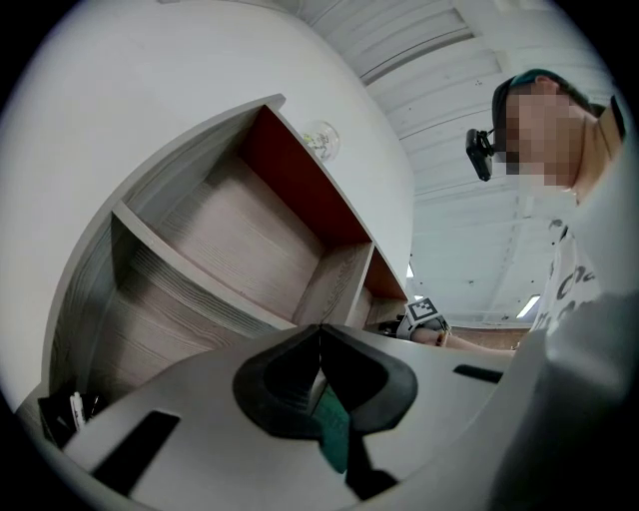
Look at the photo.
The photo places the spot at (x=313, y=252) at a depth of 36.0 centimeters.
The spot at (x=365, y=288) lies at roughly 50.9 centimeters from the camera.
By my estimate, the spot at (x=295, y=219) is 32.8 centimeters from the camera.
